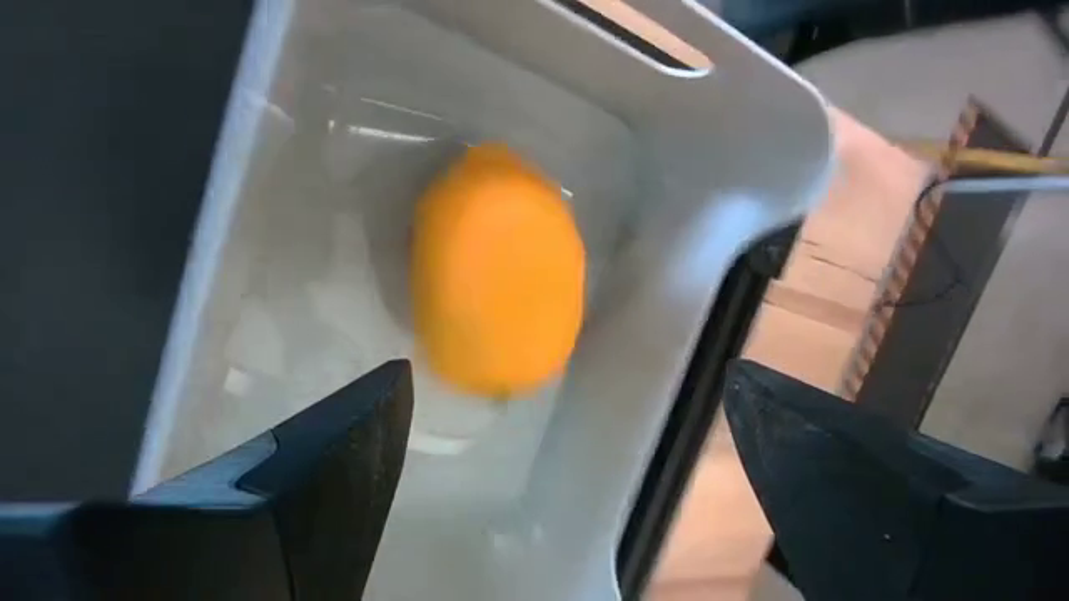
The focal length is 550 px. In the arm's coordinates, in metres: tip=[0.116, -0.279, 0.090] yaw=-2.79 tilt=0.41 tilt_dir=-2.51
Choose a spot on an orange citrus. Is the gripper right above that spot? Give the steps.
Orange citrus: at (498, 292)
Where the gripper would land: (483, 311)
Gap right in the picture ≈ 0.004 m
Gap up in the picture ≈ 0.006 m
Picture right, in the arm's axes = (cos(yaw), sin(yaw)) = (cos(-2.79), sin(-2.79)) = (-0.939, -0.344)
Picture up, in the arm's axes = (-sin(yaw), cos(yaw)) = (0.344, -0.939)
Move = gap right · picture right + gap up · picture up = 0.004 · (-0.939, -0.344) + 0.006 · (0.344, -0.939) = (-0.002, -0.007) m
New position = tip + move = (0.116, -0.279) + (-0.002, -0.007) = (0.114, -0.286) m
Length of the move = √((-0.002)² + (-0.007)²) = 0.007 m
Lined up (within 0.02 m)? 0.007 < 0.02, so yes
